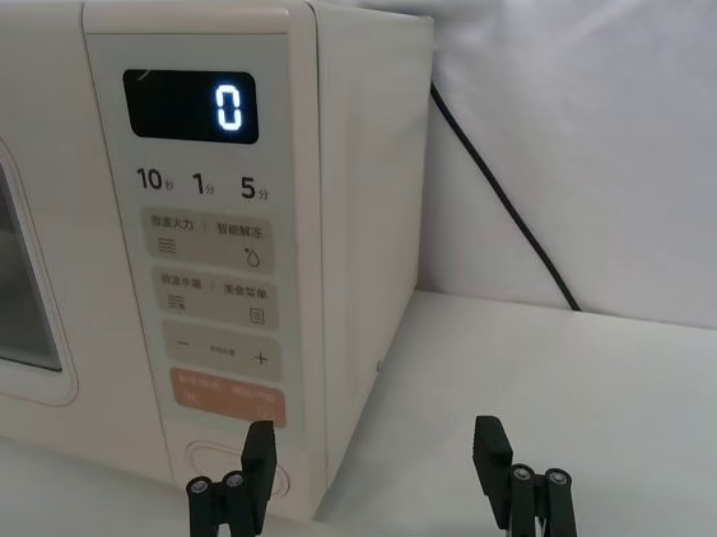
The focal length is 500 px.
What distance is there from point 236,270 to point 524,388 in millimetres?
269

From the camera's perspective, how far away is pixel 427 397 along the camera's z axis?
1.221 ft

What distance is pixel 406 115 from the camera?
0.341 metres

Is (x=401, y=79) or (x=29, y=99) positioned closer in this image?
(x=29, y=99)

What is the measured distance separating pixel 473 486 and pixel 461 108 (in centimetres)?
30.2

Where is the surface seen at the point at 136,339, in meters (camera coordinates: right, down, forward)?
(-0.104, 0.033, 0.234)

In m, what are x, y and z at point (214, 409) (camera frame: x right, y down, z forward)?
(-0.069, 0.067, 0.238)

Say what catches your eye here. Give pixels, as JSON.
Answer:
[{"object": "oval button", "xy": [231, 456]}]

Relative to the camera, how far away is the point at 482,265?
499 mm

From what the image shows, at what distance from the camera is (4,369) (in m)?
0.282

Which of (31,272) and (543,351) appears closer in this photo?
(31,272)

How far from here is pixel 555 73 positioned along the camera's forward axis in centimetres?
40.1

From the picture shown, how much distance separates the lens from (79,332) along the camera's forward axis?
9.66 inches

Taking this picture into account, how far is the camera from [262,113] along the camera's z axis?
17.1cm

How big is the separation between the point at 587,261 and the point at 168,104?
40.3 cm

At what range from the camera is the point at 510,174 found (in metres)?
0.449

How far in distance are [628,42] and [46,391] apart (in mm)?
459

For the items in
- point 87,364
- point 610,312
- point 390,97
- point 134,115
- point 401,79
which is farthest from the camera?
point 610,312
